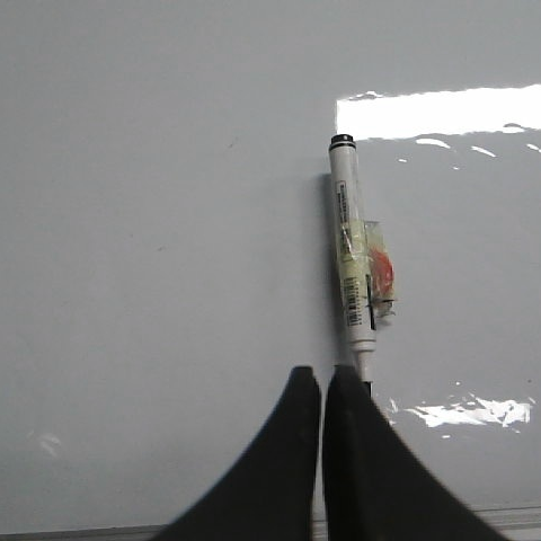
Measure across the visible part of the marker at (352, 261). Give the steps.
Actual size ~ 1.5 cm
Edge pixels: (337, 264), (368, 260)
Size in the image = sqrt((368 - 337)**2 + (264 - 260)**2) = 31 px
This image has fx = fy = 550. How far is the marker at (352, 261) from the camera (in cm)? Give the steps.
Depth = focal length * actual size / size in the image = 550 * 1.5 / 31 = 26.6 cm
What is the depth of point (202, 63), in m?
0.336
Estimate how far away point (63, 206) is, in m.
0.305
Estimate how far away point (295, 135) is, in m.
0.323
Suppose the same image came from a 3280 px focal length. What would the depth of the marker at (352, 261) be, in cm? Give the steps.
Depth = focal length * actual size / size in the image = 3280 * 1.5 / 31 = 158.7 cm
